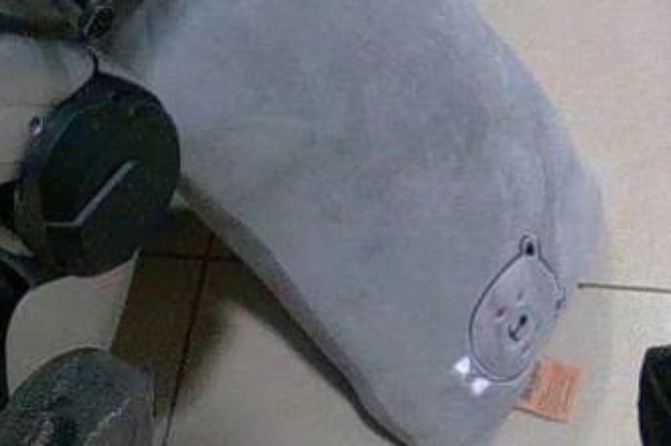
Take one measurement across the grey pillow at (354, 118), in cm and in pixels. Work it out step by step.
Actual size ≈ 18.5 cm
Edge pixels: (205, 220), (488, 27)
Size in the image = √((488 - 205)² + (220 - 27)²) = 343 px
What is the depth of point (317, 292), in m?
0.432
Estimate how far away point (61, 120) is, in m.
0.305
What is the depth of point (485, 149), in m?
0.435
